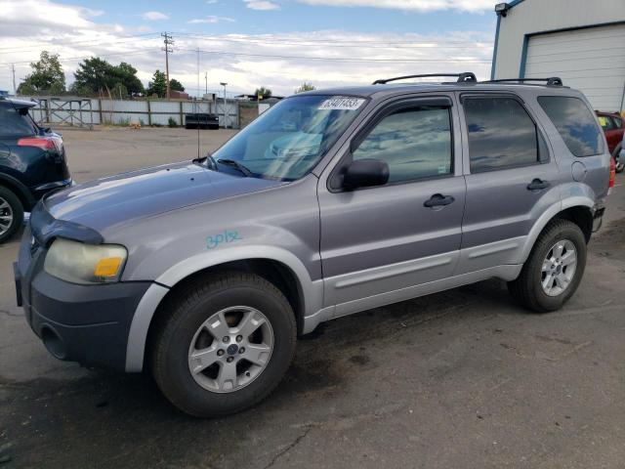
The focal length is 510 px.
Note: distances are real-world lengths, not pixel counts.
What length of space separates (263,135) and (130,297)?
172 cm

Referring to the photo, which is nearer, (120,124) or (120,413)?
(120,413)

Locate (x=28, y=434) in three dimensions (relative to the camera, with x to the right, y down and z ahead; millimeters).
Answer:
(-1452, 1022, 2615)

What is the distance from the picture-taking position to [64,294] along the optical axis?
2402 millimetres

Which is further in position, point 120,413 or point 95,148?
point 95,148

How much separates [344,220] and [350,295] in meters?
0.49

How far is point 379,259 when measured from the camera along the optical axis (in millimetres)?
3162

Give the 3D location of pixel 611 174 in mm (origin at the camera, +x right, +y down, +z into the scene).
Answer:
(2630, -528, 4488)

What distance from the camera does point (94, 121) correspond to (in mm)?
42094

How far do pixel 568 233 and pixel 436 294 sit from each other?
121 centimetres

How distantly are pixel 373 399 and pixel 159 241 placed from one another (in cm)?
151

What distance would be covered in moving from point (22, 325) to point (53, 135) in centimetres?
363

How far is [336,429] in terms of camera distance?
2.68 meters

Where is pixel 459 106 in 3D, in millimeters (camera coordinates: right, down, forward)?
(1020, -884, 3545)

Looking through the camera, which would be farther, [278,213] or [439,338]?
[439,338]

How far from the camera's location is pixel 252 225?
2693 mm

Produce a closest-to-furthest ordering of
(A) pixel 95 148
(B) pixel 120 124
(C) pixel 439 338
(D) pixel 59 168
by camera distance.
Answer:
(C) pixel 439 338 → (D) pixel 59 168 → (A) pixel 95 148 → (B) pixel 120 124

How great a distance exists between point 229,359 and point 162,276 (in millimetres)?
616

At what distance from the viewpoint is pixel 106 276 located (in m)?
2.40

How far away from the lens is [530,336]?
12.4 feet

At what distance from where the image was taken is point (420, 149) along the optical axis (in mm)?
3369

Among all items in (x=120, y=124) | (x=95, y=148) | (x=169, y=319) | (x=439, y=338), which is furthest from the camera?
(x=120, y=124)

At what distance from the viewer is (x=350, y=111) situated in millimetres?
3217
